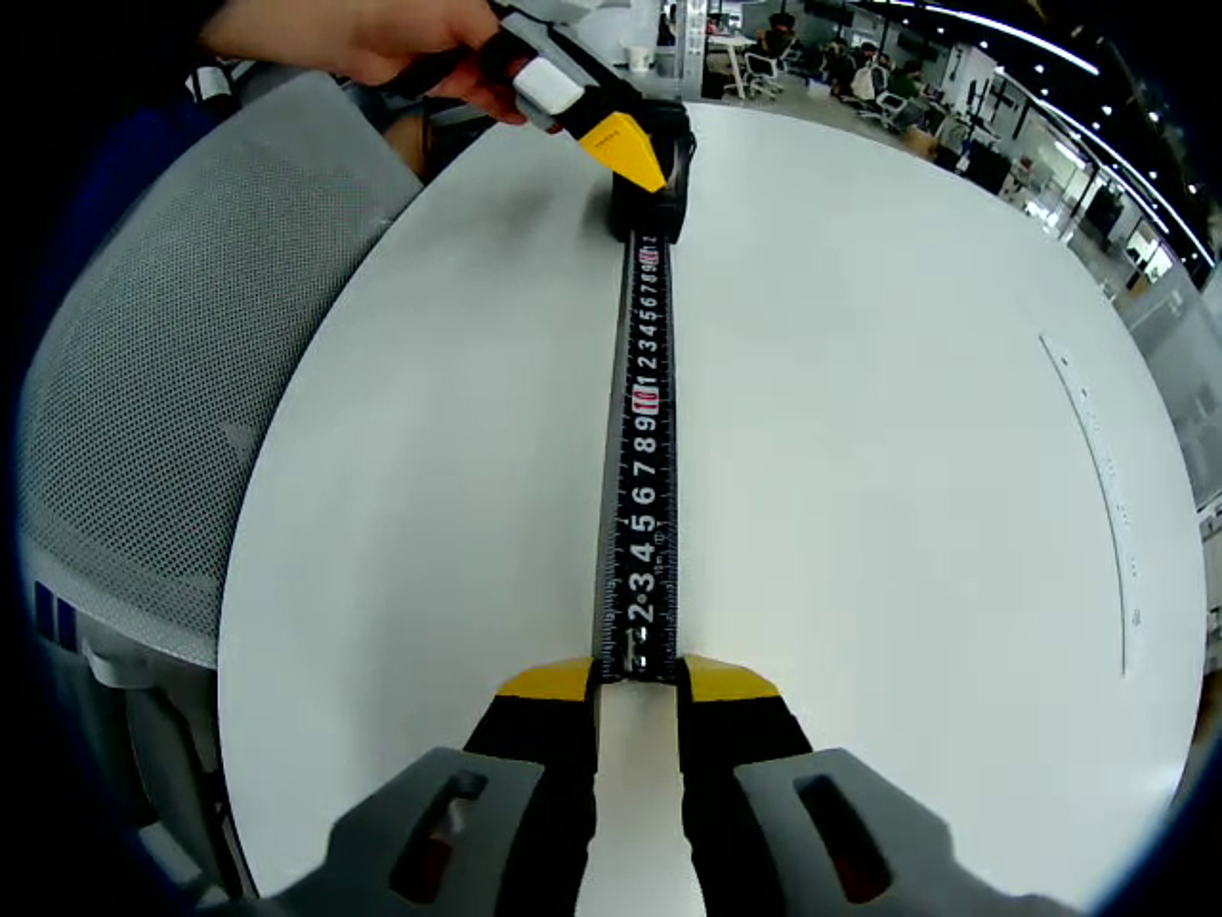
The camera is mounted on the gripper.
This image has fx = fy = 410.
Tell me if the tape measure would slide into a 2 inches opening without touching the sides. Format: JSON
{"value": true}
